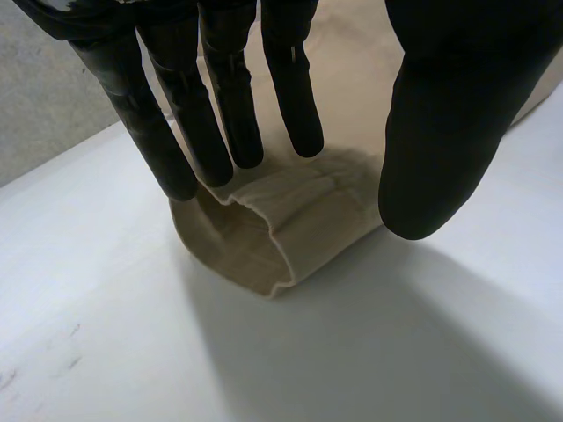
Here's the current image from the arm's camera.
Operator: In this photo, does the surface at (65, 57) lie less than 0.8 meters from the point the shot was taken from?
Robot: yes
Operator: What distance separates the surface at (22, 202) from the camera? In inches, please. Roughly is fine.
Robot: around 20 inches
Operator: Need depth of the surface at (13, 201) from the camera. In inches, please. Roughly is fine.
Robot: around 21 inches
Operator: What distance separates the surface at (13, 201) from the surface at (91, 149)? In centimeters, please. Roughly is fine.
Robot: around 14 centimeters
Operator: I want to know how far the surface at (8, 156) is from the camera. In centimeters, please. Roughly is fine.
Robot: around 60 centimeters
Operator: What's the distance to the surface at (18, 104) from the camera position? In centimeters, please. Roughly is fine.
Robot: around 58 centimeters
